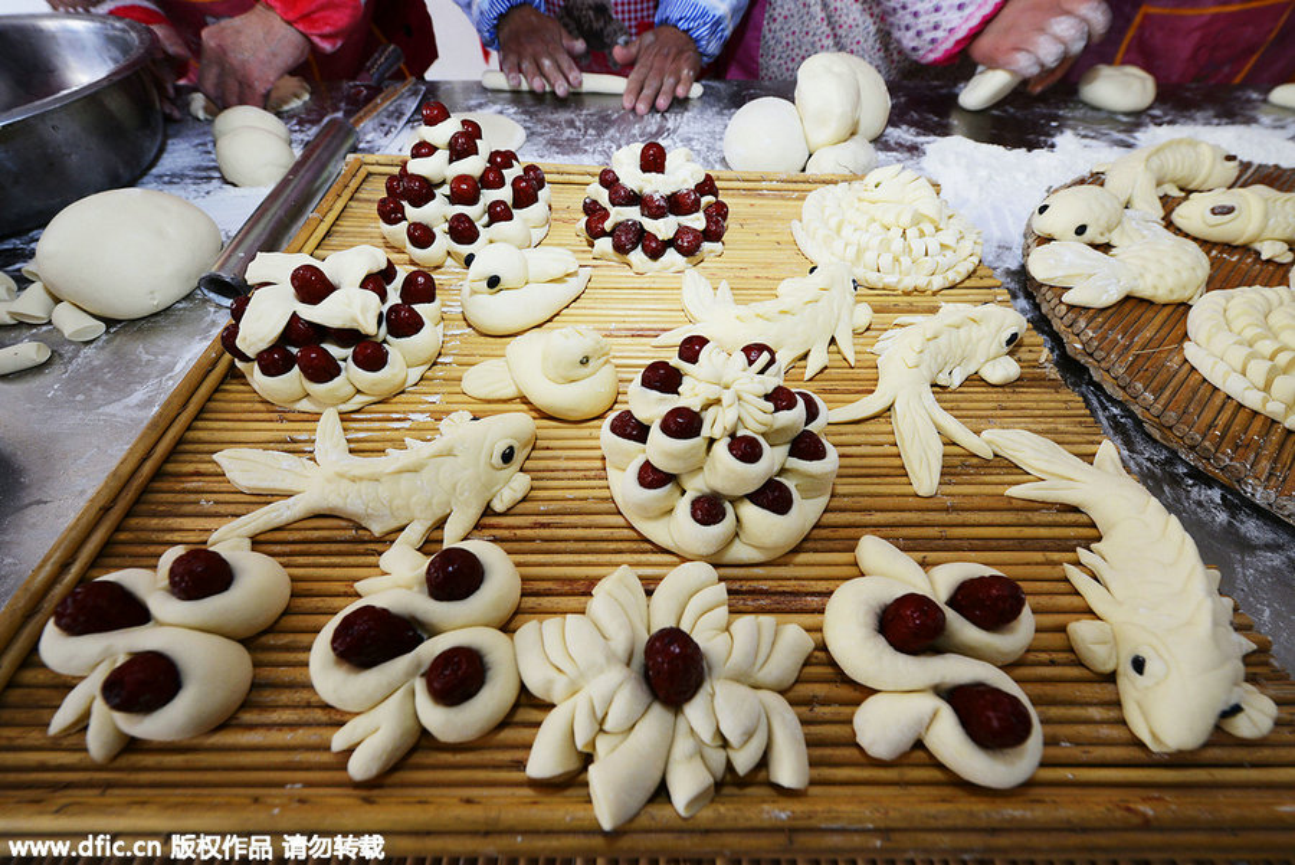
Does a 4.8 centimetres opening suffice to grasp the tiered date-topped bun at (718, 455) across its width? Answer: No
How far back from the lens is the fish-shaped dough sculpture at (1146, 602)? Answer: Approx. 34.3 centimetres
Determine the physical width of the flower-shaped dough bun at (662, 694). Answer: Approx. 10.7 centimetres
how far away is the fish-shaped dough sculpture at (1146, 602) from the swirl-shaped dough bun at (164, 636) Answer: Approx. 44.1 centimetres
